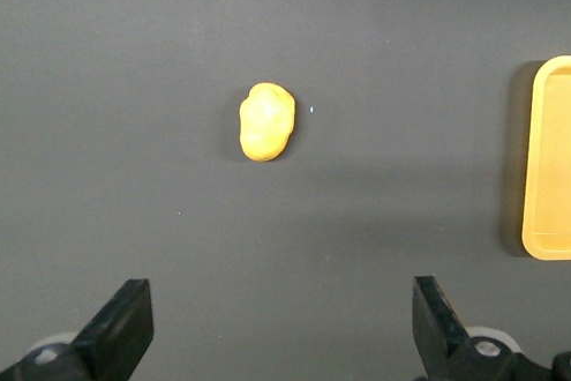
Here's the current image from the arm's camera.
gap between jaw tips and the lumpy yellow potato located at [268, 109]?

Approximately 14.2 in.

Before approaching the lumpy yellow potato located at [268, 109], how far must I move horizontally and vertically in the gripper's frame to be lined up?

Left by 1.6 in, up by 2.5 in.

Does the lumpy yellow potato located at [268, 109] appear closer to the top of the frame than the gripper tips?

Yes.

